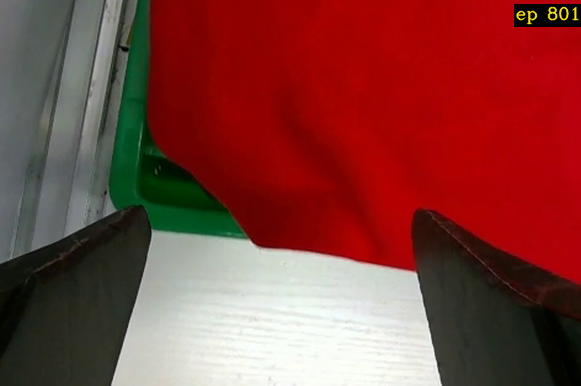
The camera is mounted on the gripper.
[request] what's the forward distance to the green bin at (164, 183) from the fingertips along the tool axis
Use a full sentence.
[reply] The gripper's remaining advance to be level with the green bin at (164, 183) is 1.8 in.
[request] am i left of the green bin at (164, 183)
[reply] no
